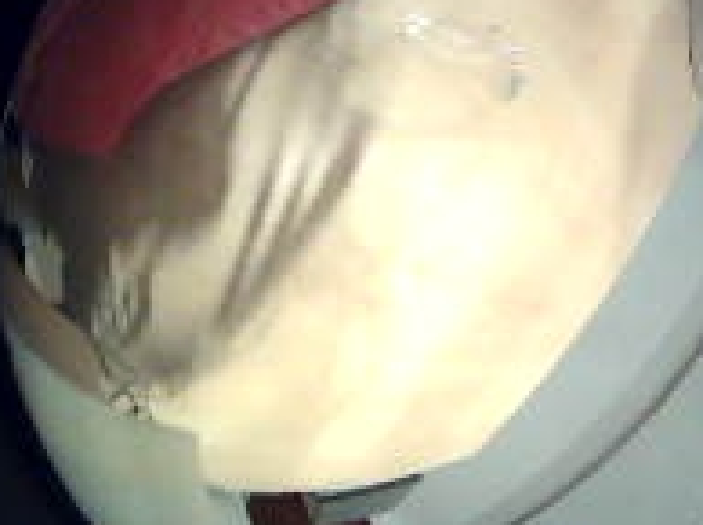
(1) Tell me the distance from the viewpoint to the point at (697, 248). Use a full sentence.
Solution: The image puts the point at (697, 248) at a depth of 271 millimeters.
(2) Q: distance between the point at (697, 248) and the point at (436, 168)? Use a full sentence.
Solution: The straight-line distance between the point at (697, 248) and the point at (436, 168) is 746 millimeters.
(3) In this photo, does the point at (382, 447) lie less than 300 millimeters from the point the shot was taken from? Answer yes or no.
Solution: Yes
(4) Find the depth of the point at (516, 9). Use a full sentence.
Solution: The depth of the point at (516, 9) is 64 millimeters.
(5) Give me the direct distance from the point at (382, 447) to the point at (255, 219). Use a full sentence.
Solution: In the real scene, the point at (382, 447) and the point at (255, 219) are separated by 216 millimeters, point to point.
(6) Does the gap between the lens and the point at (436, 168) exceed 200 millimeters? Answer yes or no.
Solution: No
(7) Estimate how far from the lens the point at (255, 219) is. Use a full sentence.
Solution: From where the picture was taken, the point at (255, 219) is about 100 millimeters away.
